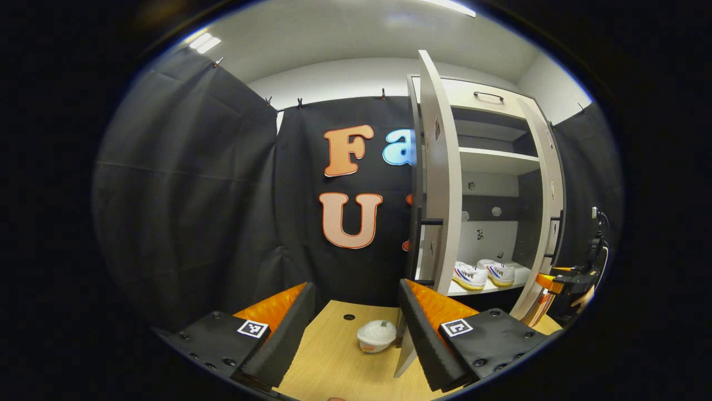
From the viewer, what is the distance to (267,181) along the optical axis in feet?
2.63

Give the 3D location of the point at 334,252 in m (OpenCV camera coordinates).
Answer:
(-0.106, 0.283, 0.864)

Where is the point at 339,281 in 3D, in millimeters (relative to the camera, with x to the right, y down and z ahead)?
(-82, 474, 864)

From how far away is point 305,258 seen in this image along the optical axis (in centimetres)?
89.9

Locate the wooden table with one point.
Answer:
[328, 362]

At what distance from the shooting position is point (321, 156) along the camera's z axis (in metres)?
0.89

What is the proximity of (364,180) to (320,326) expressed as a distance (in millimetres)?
785

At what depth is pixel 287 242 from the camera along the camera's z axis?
843mm

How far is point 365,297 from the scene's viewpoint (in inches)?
32.55

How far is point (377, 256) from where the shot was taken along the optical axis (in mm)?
803

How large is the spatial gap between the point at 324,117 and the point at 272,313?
3.563 feet

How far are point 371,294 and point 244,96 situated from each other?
1.35 meters

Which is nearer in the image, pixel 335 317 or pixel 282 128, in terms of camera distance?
pixel 335 317

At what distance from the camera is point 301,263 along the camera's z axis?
87.8 centimetres

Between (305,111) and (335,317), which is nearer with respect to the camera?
(335,317)

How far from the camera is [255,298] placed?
61.7 cm

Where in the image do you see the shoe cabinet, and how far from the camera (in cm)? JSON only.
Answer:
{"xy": [489, 161], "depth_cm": 46.3}

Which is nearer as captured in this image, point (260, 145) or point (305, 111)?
point (260, 145)

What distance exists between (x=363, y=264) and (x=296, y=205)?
18.93 inches
